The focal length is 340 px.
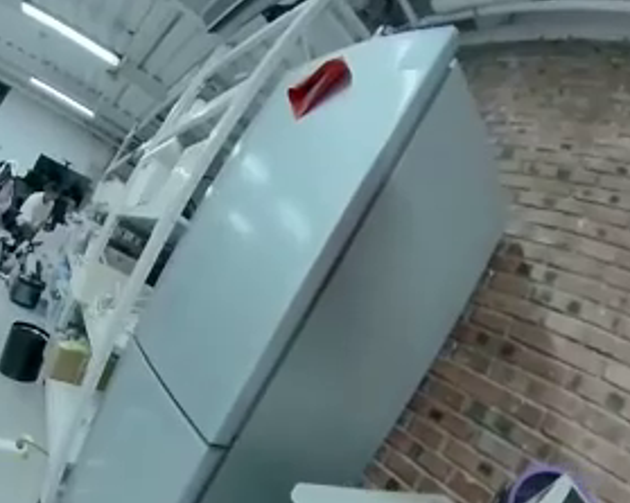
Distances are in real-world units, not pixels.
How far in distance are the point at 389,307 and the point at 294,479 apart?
39.4 cm

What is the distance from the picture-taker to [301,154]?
2.216ft

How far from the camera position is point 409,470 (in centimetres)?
74.9

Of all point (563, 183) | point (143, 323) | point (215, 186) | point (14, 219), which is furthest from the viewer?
point (14, 219)

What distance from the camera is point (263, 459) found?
50.3 cm

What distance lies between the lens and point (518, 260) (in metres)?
0.93

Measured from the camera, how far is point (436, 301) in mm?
763

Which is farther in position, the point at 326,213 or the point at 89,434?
the point at 89,434

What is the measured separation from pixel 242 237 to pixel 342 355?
0.29 metres

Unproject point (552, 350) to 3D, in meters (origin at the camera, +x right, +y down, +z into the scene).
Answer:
(0.586, 0.200, 0.738)

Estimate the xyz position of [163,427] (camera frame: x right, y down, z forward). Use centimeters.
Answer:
(-27.0, 29.9, 50.6)

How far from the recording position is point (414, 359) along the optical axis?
75.9 centimetres

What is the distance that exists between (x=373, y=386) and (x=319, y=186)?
0.41 m

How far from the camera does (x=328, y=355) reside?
22.09 inches

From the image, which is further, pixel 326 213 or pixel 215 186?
pixel 215 186

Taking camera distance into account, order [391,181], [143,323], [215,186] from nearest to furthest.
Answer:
[391,181]
[143,323]
[215,186]

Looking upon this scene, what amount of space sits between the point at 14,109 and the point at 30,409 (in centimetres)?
512.1

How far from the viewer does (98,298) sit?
1.07 metres

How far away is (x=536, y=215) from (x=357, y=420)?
79.3 cm

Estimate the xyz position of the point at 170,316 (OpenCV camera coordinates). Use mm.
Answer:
(-309, 127, 683)

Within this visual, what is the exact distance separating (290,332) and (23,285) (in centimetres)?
277.1

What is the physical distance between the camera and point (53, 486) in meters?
0.66
